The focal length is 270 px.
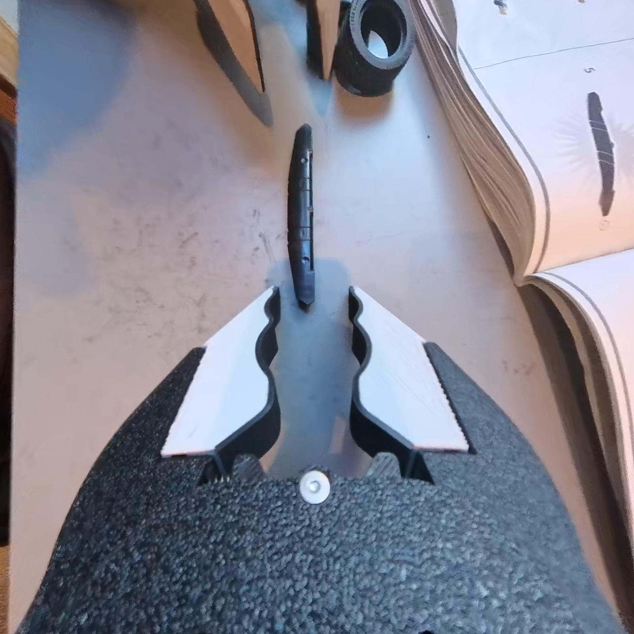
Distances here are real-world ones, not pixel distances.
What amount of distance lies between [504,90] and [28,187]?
0.291m

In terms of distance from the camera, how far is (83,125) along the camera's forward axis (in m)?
0.177

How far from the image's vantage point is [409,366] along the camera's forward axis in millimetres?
86

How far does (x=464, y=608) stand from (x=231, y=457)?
0.049 m

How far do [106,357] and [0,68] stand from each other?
820mm

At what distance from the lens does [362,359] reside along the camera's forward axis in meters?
0.105

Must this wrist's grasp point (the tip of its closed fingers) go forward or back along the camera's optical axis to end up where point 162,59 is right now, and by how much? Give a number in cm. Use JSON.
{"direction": "forward", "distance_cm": 3.3}

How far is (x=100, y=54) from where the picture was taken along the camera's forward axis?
0.187 metres

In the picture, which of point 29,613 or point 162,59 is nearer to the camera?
point 29,613

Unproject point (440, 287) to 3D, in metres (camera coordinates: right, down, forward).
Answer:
(0.072, -0.017, 0.154)

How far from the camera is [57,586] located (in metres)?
0.043

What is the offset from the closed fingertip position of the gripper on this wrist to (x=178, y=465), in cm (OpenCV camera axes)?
(-3.0, 4.7, -9.4)

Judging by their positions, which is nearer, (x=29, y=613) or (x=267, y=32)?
(x=29, y=613)

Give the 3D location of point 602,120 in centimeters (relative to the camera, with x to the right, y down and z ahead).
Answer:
(14.9, -10.3, 13.9)

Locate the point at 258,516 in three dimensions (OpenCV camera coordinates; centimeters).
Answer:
(-1.0, 3.6, 4.7)

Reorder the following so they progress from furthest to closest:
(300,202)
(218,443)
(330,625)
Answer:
(300,202) → (218,443) → (330,625)

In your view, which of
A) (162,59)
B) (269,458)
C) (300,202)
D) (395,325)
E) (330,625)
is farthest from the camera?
(162,59)

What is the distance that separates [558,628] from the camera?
0.121 feet

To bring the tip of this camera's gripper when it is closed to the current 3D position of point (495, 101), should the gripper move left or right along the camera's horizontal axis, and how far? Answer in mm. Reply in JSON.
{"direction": "right", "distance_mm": 98}

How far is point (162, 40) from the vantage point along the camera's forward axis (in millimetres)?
188

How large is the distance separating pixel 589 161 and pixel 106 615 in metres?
0.224

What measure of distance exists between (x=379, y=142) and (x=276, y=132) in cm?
6.8

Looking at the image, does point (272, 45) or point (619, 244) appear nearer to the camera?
point (619, 244)

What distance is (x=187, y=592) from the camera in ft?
0.129

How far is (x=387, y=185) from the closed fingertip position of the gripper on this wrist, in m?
0.083

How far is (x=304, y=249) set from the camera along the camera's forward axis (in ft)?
0.504

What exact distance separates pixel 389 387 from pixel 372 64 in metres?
0.184
